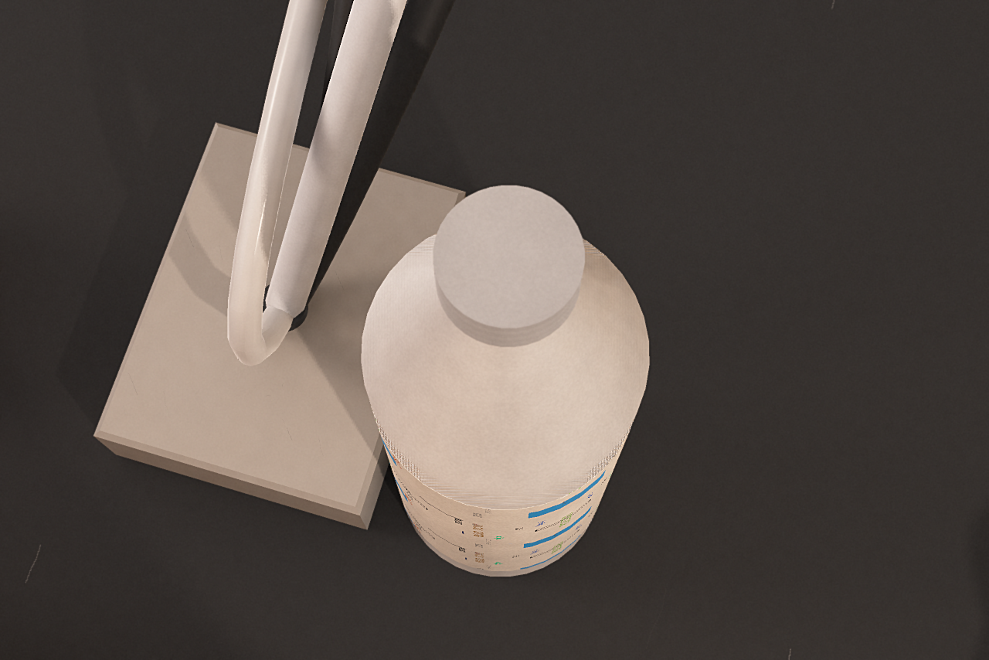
depth reading for the bottle at (x=504, y=380) (centimetres): 30
depth reading for the point at (x=324, y=260) (centimetres): 45
the point at (x=171, y=442) range from camera (centimetres): 46
the point at (x=901, y=368) depth (from camera) (centimetres): 50
line length the point at (x=324, y=260) to the bottle at (x=504, y=380) (centimetres): 16
sensor-to-point at (x=765, y=413) distance (centimetres): 50
